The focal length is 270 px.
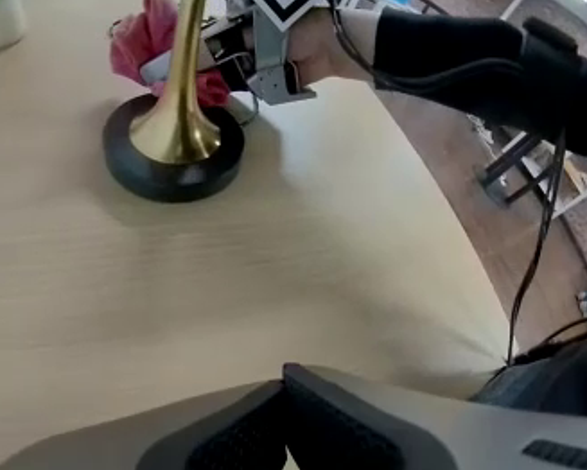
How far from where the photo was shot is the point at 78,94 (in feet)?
0.761

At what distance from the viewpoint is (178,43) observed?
6.12 inches

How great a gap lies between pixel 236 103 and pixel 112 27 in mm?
267

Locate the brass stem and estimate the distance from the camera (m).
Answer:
(183, 51), 0.159 m

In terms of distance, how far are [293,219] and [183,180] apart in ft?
0.351

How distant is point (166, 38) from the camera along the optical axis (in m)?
0.204

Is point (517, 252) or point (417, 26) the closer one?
point (417, 26)

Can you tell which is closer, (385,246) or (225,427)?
(225,427)

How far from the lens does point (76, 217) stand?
0.177 meters

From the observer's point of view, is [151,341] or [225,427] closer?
[225,427]

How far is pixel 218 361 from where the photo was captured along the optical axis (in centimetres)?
17.1

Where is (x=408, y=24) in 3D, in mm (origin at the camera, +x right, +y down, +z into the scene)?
(114, -205, 214)

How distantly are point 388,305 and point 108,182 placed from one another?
0.920 feet

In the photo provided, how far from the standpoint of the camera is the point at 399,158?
0.397 metres

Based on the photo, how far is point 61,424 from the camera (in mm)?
111

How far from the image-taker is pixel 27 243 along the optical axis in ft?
0.496

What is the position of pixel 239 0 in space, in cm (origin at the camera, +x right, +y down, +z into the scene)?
(-4.5, -20.6, 19.0)

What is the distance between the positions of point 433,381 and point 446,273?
0.439 feet
